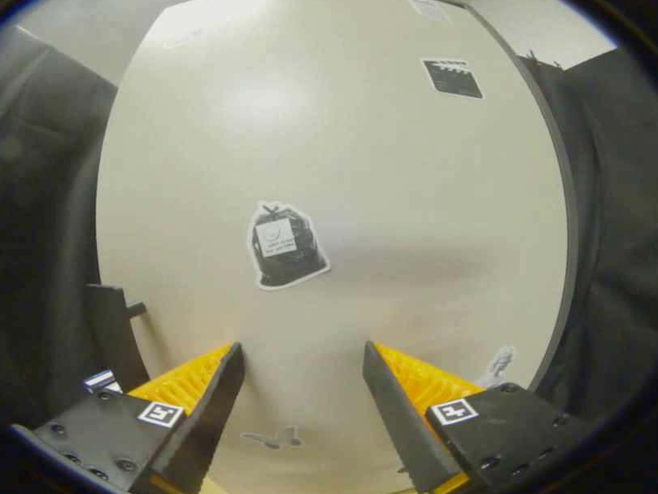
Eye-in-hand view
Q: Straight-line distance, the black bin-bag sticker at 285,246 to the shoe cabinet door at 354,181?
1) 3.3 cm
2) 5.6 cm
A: 2
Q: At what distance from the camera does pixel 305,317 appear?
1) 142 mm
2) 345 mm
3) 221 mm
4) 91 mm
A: 1
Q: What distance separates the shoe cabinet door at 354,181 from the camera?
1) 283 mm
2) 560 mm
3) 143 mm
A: 3
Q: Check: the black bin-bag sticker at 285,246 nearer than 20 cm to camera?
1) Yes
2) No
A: 1
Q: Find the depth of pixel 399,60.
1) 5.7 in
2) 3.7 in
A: 1
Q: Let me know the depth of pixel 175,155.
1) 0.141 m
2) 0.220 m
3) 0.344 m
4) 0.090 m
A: 1
